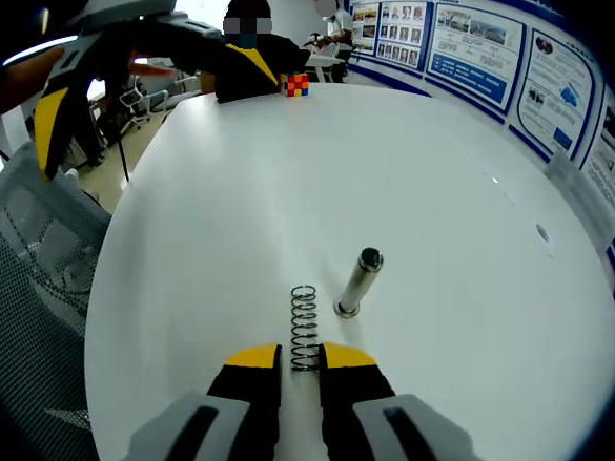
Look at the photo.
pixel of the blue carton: not visible
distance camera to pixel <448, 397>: 9.2 cm
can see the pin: yes
